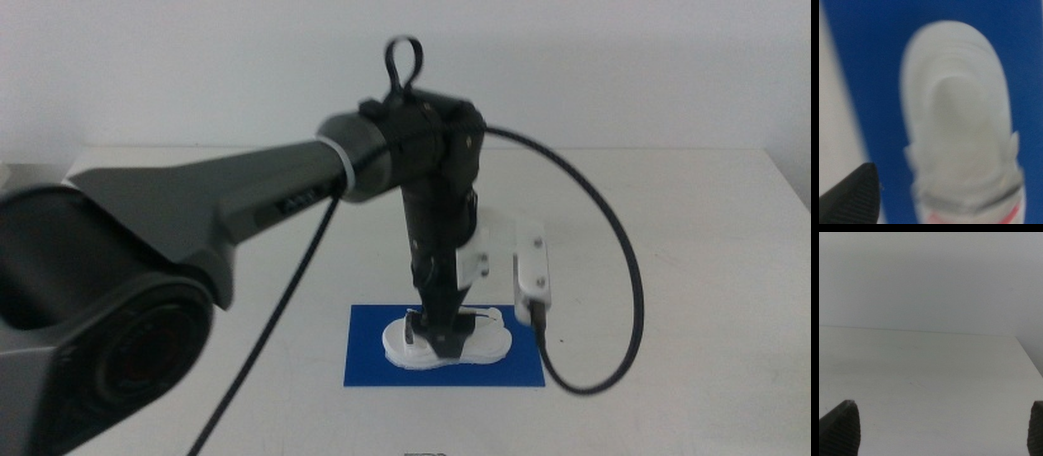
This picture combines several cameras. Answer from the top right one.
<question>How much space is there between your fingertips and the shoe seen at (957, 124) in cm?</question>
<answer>Approx. 4.1 cm</answer>
